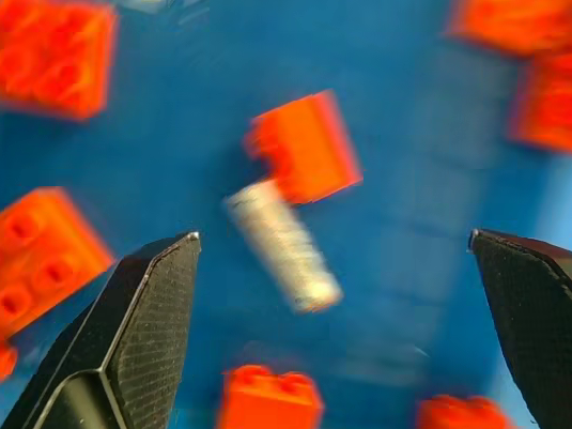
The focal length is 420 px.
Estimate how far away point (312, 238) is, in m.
0.15
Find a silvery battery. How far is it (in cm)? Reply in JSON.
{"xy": [272, 228], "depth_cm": 13.2}
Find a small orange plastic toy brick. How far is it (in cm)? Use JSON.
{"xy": [272, 412], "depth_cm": 13.6}
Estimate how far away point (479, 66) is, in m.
0.15
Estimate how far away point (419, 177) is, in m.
0.15
